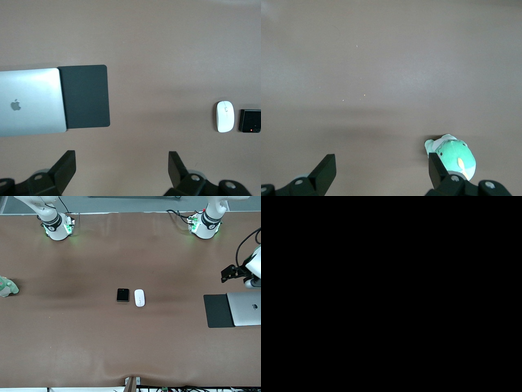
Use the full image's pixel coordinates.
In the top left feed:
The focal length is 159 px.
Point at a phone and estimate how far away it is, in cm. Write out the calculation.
Location: (249, 121)
Endpoints: (249, 109), (249, 132)
Size in pixels = 132 - 109 = 23 px
True size ≈ 8.4 cm
Depth = focal length * true size / size in pixels = 159 * 8.4 / 23 = 58.1 cm
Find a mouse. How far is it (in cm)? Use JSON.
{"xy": [225, 116], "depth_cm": 53.5}
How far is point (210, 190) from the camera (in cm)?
10.0
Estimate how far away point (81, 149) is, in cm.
54.7
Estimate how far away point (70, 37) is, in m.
0.495
